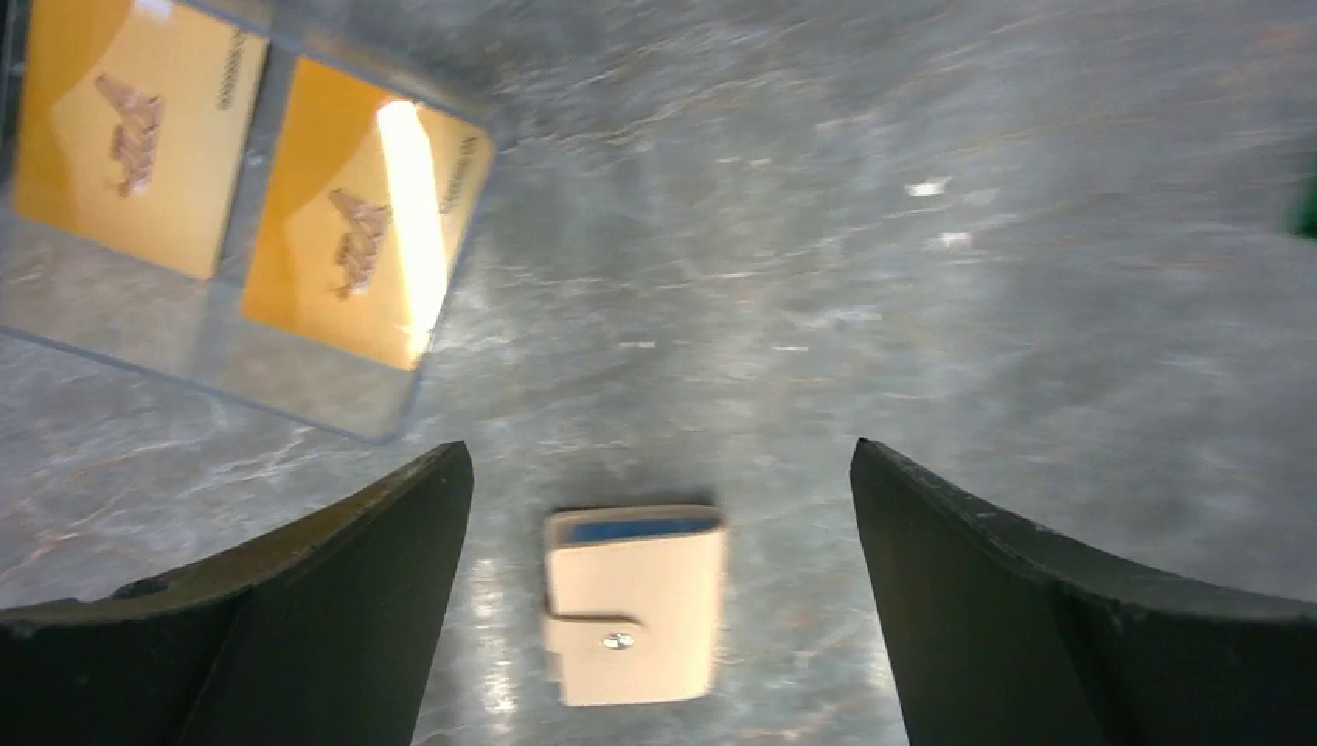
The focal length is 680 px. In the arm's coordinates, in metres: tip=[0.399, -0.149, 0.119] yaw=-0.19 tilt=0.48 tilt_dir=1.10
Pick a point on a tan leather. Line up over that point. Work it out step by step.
Tan leather: pixel (632, 586)
Where the gripper would land: (621, 304)
Offset right in the picture: about 0.000 m
Offset up in the picture: about -0.121 m
Picture right, in the arm's axes = (cos(yaw), sin(yaw)) = (cos(-0.19), sin(-0.19)) = (0.982, -0.189)
Picture up, in the arm's axes = (-sin(yaw), cos(yaw)) = (0.189, 0.982)
Move = offset right * picture right + offset up * picture up = 0.000 * (0.982, -0.189) + (-0.121) * (0.189, 0.982) = (-0.023, -0.119) m
Target = tip + move = (0.399, -0.149) + (-0.023, -0.119) = (0.376, -0.268) m
Length of the move = sqrt((-0.023)^2 + (-0.119)^2) = 0.121 m
Lined up already (within 0.02 m)? 0.121 >= 0.02, so no
